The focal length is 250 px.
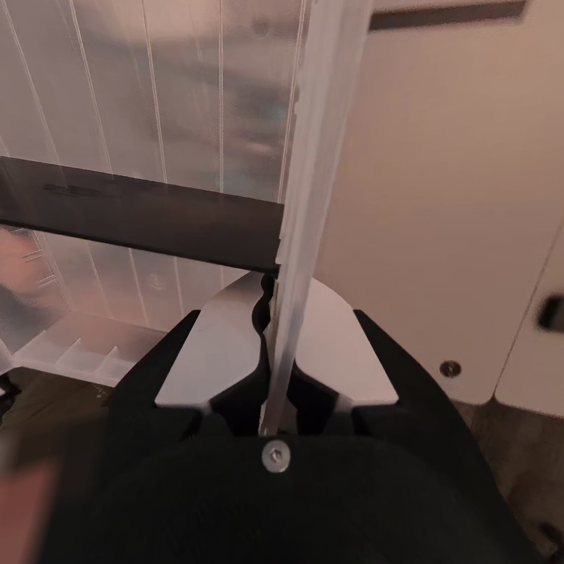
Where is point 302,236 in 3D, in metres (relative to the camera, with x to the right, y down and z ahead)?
(0.005, -0.011, 0.062)

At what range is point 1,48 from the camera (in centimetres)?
12.2

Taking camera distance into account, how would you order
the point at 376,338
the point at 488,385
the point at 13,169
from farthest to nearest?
1. the point at 488,385
2. the point at 13,169
3. the point at 376,338

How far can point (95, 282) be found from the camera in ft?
0.630

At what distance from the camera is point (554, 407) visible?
449 mm

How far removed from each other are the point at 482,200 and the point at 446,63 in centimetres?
19.8

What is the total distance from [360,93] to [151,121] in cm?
37.6

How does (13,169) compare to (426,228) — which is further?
(426,228)

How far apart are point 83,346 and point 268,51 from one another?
226mm

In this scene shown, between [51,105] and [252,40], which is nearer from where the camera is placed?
[252,40]

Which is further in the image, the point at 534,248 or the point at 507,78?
the point at 534,248

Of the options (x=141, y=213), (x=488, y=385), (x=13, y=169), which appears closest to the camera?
(x=141, y=213)

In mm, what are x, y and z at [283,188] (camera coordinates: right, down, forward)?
(1, -53, 139)

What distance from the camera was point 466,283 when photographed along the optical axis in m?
0.412

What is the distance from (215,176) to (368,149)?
34.8 centimetres

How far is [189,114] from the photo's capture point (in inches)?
4.95

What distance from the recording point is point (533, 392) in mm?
448

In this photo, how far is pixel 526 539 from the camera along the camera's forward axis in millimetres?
43

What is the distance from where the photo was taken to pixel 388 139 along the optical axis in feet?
1.272

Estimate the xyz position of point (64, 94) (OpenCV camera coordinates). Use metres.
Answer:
(-0.113, -0.098, 0.128)

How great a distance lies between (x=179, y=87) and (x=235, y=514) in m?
0.161

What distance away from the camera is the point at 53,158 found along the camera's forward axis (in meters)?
0.145

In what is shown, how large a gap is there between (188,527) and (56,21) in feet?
0.651
